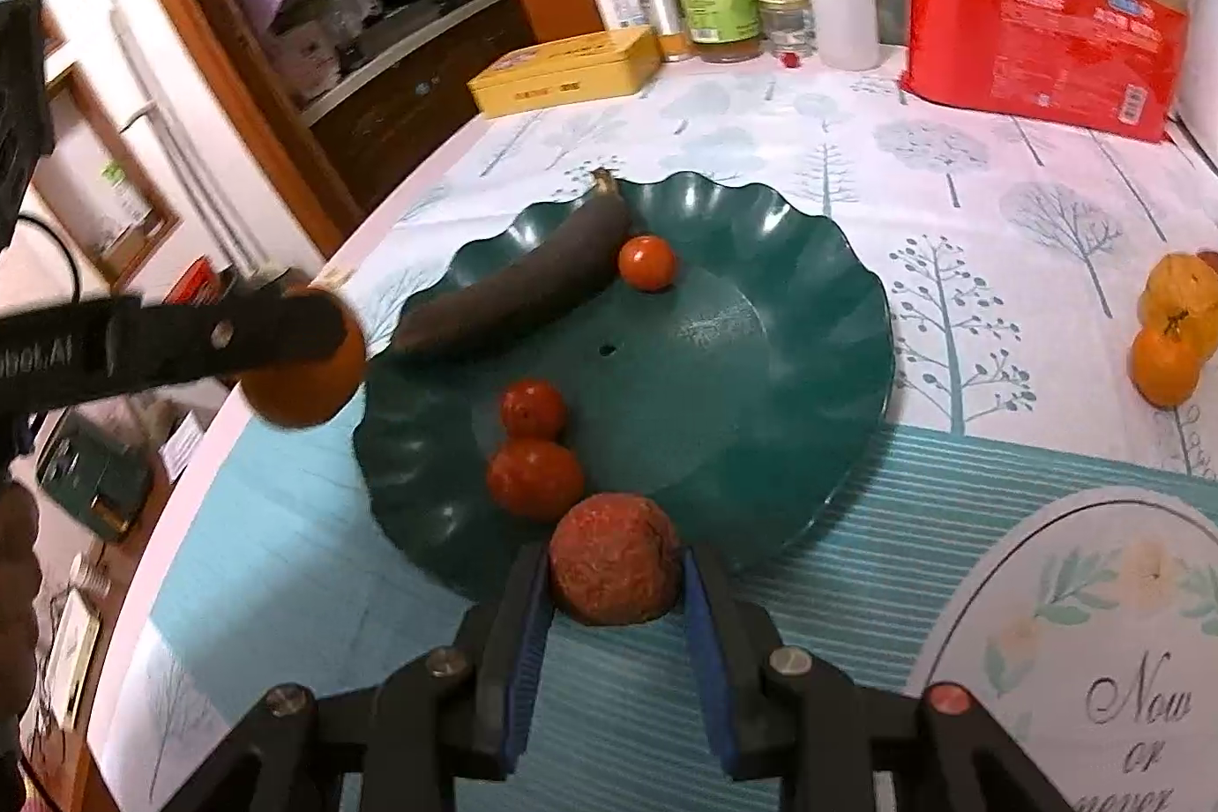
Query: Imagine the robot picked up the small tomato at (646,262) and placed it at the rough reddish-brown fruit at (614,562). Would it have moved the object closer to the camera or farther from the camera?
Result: closer
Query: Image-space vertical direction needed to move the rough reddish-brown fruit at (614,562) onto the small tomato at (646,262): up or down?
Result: up
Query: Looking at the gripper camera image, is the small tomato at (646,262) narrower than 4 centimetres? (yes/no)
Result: yes
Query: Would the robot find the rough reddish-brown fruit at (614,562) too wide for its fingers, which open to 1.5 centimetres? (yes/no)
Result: yes
